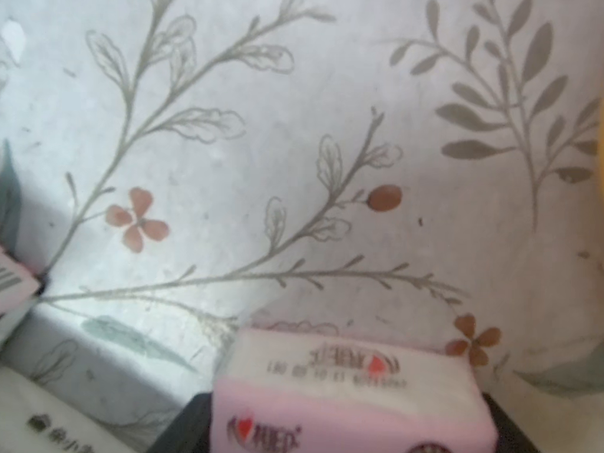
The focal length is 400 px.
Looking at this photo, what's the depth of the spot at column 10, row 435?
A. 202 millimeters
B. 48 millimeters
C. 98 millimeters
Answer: C. 98 millimeters
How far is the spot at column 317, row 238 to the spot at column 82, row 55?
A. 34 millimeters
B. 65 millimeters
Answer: B. 65 millimeters
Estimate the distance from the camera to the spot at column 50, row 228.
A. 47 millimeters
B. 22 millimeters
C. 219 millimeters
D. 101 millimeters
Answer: D. 101 millimeters
